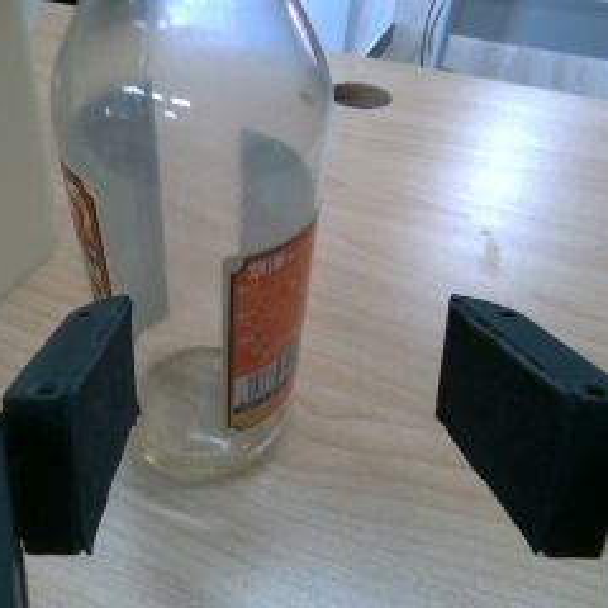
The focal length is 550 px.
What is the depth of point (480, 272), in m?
0.265
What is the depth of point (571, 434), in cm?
6.9
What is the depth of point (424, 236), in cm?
28.5
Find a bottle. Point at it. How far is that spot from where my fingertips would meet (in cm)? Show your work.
Where the fingertips would meet: pixel (283, 335), depth ≈ 11.2 cm
Bottle: pixel (191, 87), depth ≈ 9.9 cm
Ahead = object depth - fingertip depth = 9.9 - 11.2 = -1.3 cm
Right of the fingertips ≈ -1.8 cm
Down from the fingertips ≈ -4.6 cm
Straight-line distance = sqrt(ahead^2 + right^2 + down^2) = sqrt((-1.3)^2 + (-1.8)^2 + (-4.6)^2) = 5.1 cm
